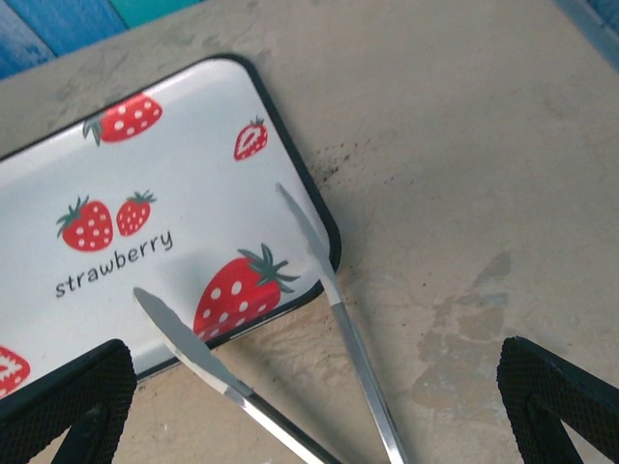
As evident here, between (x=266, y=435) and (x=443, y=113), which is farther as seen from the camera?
(x=443, y=113)

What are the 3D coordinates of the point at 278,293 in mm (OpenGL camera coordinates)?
(-23, -46, -275)

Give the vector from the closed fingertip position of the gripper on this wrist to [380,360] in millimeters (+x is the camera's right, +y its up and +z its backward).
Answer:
(45, -53, -154)

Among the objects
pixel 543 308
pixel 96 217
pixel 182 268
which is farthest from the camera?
pixel 96 217

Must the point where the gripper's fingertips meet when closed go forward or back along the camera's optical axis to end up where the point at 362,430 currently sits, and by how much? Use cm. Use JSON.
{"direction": "forward", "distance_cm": 13.9}

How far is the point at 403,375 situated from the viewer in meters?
0.243

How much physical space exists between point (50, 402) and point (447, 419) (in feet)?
0.733

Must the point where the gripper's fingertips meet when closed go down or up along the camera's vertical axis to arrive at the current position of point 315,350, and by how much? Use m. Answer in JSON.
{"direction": "down", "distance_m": 0.050}

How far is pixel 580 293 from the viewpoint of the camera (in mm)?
241

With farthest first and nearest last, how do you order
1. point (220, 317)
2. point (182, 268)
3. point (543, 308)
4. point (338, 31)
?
point (338, 31)
point (182, 268)
point (220, 317)
point (543, 308)

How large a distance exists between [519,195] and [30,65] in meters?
0.558

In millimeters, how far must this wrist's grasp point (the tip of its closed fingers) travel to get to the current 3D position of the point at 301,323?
176

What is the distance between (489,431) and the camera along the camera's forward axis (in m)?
0.222

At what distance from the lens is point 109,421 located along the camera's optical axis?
0.086 metres

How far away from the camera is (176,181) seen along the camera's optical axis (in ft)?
1.099

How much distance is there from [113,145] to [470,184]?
326mm

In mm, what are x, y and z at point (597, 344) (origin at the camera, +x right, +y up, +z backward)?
(176, -70, -229)

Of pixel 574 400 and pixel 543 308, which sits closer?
pixel 574 400

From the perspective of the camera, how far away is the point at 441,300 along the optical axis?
256 millimetres

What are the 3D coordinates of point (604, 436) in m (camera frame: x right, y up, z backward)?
(0.048, -0.034, -0.061)

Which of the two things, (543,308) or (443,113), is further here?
(443,113)

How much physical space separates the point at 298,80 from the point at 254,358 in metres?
0.249

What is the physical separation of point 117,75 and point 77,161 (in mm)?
112

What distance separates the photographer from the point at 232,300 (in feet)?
0.923

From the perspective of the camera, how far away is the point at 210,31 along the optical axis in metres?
0.409

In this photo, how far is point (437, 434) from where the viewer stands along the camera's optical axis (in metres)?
0.227

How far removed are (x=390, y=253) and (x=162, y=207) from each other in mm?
196
